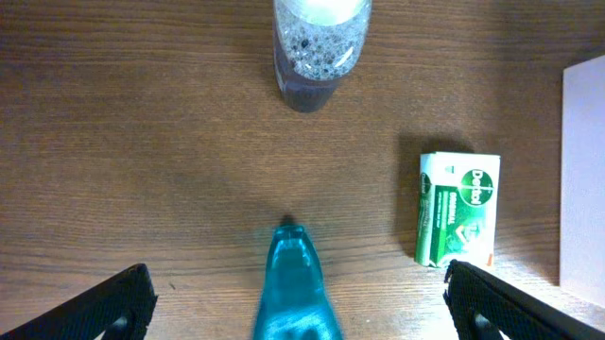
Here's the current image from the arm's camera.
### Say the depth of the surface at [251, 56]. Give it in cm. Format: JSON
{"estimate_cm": 24.2}

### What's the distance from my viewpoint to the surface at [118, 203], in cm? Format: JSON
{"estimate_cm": 23.4}

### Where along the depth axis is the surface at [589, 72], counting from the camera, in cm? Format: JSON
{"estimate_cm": 23.5}

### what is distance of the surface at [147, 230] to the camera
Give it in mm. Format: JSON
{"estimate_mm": 235}

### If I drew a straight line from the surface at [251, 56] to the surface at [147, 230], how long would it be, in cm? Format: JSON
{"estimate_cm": 15.8}

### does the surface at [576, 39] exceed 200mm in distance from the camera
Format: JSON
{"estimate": true}

